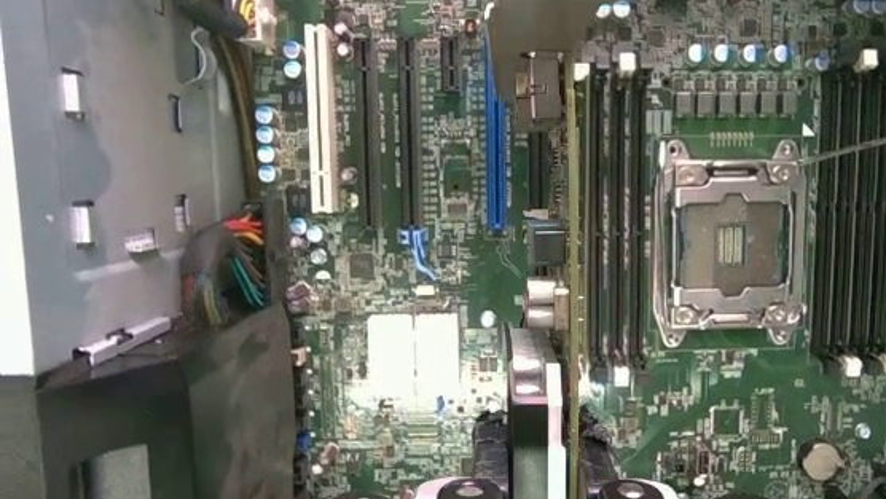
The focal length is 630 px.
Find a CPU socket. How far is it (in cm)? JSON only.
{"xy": [727, 217], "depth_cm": 30.9}
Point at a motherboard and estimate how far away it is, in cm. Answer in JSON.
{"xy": [752, 59], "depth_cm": 29.5}
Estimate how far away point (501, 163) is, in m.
0.301
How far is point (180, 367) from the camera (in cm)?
19.5
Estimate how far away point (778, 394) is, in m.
0.323
